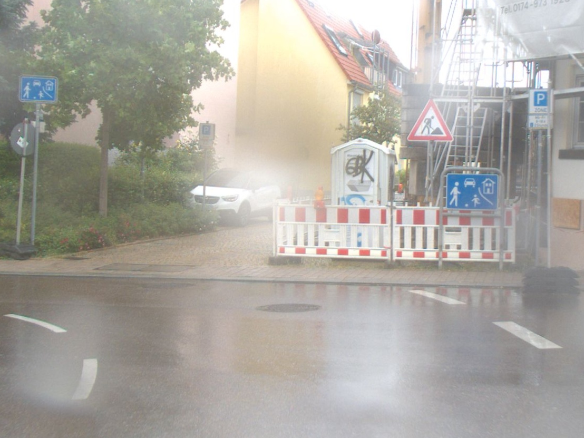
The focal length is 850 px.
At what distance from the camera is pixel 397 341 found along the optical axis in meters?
8.34

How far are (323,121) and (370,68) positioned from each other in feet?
17.3

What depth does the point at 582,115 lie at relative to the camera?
593 inches

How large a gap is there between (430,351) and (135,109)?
12.7 metres

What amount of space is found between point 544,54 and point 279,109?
91.7ft

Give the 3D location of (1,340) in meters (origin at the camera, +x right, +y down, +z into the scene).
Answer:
(-5.43, 2.17, 16.68)

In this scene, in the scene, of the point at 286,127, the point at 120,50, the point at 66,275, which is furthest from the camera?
the point at 286,127

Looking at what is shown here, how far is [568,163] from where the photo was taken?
1493 centimetres

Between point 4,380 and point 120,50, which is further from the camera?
point 120,50

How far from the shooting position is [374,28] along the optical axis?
5316 cm

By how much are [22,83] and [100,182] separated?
3.14 m

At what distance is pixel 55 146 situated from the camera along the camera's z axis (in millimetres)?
25468

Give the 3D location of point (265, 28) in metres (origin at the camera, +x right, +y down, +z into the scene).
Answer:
(-1.29, -8.84, 41.58)

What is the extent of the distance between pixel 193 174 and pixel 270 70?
1585 centimetres

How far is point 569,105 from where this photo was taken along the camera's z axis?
14.9m

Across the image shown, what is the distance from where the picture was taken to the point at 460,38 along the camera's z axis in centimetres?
1537

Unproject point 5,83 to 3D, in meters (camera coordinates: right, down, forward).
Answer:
(-5.38, -2.45, 16.54)

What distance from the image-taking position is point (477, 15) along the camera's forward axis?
15420 millimetres

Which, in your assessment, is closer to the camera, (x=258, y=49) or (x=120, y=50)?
(x=120, y=50)

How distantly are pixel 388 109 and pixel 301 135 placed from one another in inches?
196

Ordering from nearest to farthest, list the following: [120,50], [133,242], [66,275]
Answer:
[66,275]
[120,50]
[133,242]

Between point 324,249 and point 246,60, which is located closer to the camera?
point 324,249

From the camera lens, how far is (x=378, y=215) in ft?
49.4
